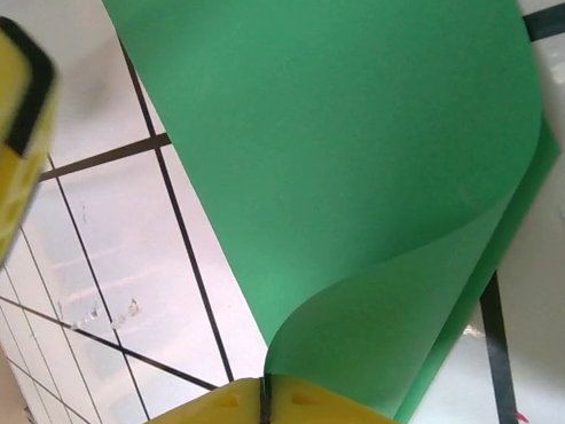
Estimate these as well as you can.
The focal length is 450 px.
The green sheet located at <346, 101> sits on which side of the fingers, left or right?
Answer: Pretty sure it's right.
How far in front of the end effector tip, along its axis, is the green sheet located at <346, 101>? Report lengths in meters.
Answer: That'd be 0.028 m.
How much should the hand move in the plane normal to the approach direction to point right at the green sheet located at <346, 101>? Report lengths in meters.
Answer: Go 0.017 m right and 0.055 m up.
